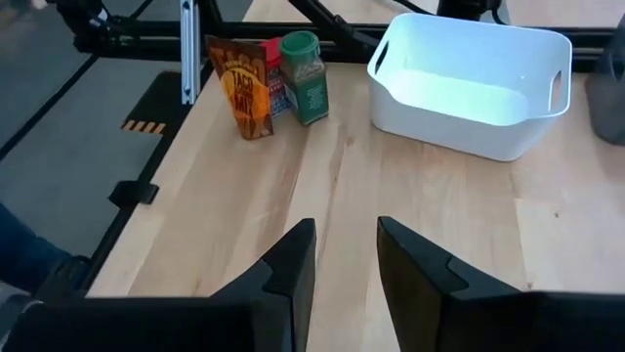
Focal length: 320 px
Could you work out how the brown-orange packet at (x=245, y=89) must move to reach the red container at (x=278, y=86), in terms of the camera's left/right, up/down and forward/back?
3.5 cm right; 1.4 cm up; 3.6 cm forward
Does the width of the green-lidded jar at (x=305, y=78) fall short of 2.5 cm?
Nope
